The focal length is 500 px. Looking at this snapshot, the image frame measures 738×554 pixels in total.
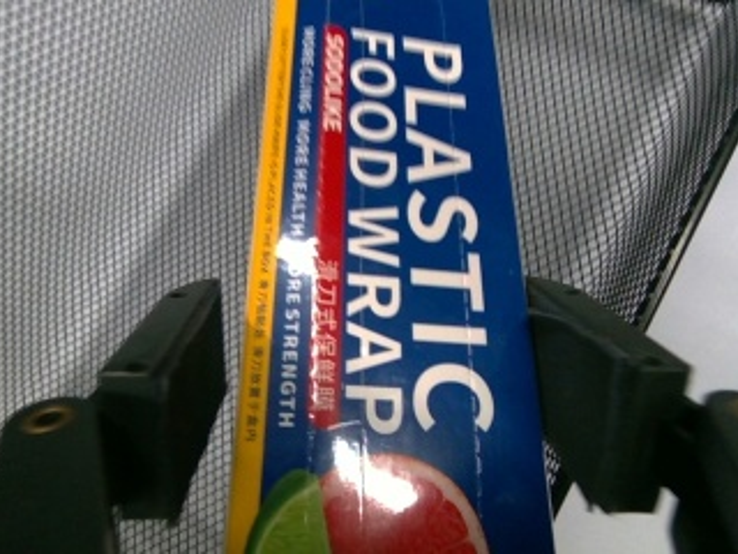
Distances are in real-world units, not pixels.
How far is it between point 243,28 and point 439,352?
0.640ft

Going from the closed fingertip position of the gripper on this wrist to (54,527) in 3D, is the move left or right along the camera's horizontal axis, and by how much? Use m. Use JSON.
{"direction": "left", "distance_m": 0.030}

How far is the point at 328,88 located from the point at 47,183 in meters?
0.177

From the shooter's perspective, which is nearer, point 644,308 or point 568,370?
point 568,370

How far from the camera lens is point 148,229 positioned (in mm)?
207

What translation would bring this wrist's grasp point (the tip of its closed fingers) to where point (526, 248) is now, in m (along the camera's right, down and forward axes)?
(0.059, -0.017, 0.078)

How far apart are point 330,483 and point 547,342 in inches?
1.54

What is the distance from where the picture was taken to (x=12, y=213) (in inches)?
8.42

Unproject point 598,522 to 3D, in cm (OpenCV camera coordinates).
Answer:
(7.7, 8.3, 17.6)

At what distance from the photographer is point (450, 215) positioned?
9.8cm

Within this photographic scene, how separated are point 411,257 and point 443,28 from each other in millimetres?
58

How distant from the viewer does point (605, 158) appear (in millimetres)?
196

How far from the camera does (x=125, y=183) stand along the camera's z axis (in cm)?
21.2

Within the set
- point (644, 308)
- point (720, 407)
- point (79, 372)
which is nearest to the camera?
point (720, 407)

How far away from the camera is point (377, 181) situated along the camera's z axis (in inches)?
3.84

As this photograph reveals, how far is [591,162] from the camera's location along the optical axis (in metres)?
0.196

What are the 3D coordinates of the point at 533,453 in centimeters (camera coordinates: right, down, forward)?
(2.4, 2.5, 7.4)

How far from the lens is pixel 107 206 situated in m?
0.211

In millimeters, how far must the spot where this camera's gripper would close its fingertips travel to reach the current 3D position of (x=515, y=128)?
123

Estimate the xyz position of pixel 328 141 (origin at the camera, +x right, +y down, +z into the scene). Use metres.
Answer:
(-0.008, -0.027, 0.099)

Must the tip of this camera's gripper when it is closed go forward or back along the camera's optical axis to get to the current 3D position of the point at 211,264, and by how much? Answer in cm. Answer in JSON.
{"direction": "forward", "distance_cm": 8.9}

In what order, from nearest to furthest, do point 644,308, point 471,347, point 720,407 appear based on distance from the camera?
point 720,407 → point 471,347 → point 644,308

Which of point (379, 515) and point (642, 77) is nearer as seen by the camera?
point (379, 515)

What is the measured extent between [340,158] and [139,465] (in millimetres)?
64

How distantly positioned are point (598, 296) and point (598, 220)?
28mm

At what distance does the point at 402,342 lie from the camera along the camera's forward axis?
87 mm
